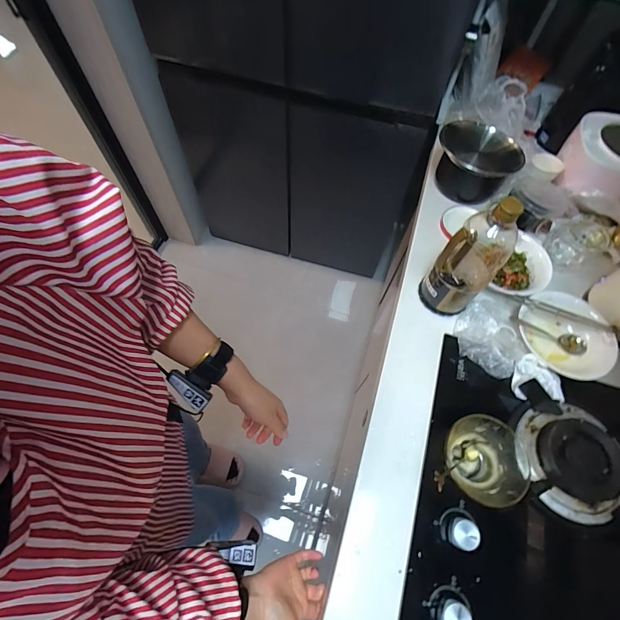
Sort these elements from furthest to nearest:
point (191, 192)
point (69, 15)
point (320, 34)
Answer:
point (191, 192)
point (69, 15)
point (320, 34)

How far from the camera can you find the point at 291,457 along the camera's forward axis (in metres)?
1.200

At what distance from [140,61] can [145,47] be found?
2.05 inches

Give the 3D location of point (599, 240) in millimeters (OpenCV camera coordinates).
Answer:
(618, -148, 704)

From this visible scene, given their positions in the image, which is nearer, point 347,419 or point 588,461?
point 588,461

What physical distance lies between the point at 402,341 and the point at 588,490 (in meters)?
0.355

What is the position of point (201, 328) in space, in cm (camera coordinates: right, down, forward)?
(-14.6, 2.5, 44.1)

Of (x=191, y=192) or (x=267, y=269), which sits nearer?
(x=191, y=192)

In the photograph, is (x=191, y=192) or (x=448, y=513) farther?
(x=191, y=192)

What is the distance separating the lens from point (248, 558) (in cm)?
45.4

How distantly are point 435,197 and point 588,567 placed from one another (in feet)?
2.642

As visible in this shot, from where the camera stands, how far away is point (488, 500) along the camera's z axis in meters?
0.463

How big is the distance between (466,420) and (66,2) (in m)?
1.216

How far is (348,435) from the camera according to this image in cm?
123.9

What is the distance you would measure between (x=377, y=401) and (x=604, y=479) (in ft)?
1.138

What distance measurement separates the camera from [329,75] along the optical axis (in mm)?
913

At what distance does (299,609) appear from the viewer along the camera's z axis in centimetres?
48.2

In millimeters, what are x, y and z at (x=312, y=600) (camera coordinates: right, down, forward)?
(4, 446, 505)

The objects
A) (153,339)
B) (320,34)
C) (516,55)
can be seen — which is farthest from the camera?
(516,55)

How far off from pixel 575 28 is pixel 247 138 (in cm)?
99.5

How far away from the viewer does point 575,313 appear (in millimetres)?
613

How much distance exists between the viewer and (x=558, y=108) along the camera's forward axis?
866 millimetres

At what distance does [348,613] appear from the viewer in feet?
1.506
